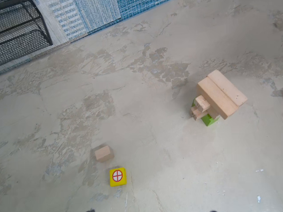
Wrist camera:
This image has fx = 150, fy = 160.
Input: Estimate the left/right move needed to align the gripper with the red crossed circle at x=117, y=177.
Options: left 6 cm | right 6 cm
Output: left 6 cm
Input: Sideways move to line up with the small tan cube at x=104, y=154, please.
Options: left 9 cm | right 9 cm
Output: left 9 cm
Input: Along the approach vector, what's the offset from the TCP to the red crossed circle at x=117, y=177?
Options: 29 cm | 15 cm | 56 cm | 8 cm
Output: 15 cm
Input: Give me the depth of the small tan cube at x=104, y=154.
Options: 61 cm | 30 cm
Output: 30 cm
